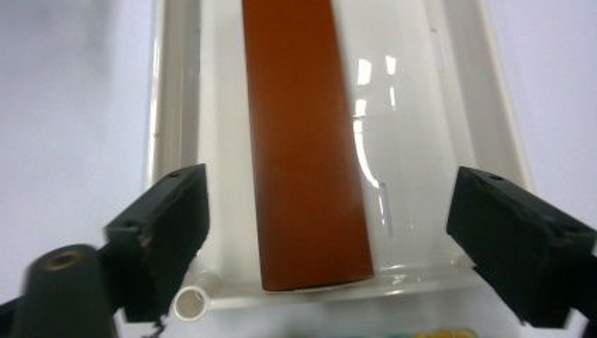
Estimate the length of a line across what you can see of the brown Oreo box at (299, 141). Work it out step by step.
Physical size ≈ 4.7 cm
Opposite edges: (253, 146), (354, 137)
Size in the image = √((354 − 253)² + (146 − 137)²) = 101 px
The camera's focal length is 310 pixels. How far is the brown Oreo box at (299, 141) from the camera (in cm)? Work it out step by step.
Distance = focal length × physical size ÷ size in the image = 310 × 4.7 ÷ 101 = 14.4 cm
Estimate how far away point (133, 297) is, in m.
0.07
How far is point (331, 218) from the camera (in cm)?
13.5
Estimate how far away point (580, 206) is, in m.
0.21
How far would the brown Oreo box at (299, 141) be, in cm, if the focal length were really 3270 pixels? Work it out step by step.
Distance = focal length × physical size ÷ size in the image = 3270 × 4.7 ÷ 101 = 152.2 cm
